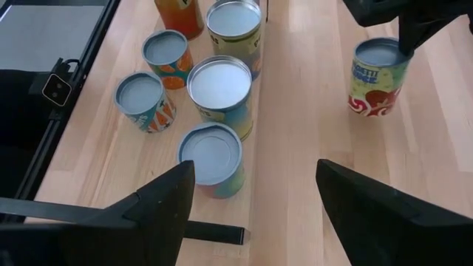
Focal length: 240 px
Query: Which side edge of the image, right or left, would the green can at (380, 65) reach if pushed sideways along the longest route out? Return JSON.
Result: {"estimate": "left"}
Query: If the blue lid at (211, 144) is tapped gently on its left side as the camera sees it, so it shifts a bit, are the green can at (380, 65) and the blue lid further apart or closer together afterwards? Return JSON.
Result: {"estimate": "closer together"}
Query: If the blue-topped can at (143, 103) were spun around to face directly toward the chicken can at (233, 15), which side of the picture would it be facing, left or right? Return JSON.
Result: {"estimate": "right"}
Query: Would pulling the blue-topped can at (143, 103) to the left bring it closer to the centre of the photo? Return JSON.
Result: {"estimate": "no"}
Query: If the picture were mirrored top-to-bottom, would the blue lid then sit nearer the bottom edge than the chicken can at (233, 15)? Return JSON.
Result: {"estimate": "no"}
